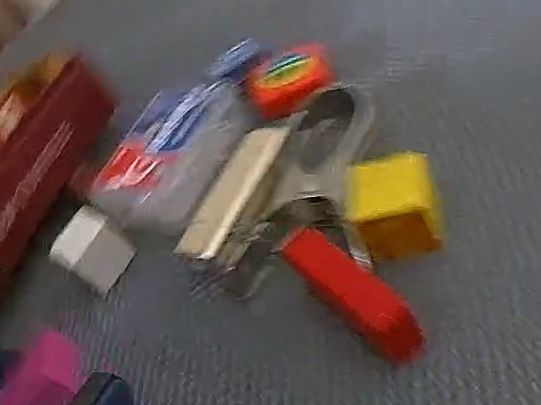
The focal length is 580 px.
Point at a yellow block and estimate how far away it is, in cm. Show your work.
Position in the image: (390, 196)
Edge pixels: (379, 159), (404, 257)
Size in the image = sqrt((404 - 379)^2 + (257 - 159)^2) = 101 px
Actual size ≈ 4.1 cm
Depth = focal length * actual size / size in the image = 580 * 4.1 / 101 = 23.5 cm
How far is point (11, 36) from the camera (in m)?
0.87
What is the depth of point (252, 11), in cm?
42.1
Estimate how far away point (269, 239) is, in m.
0.26
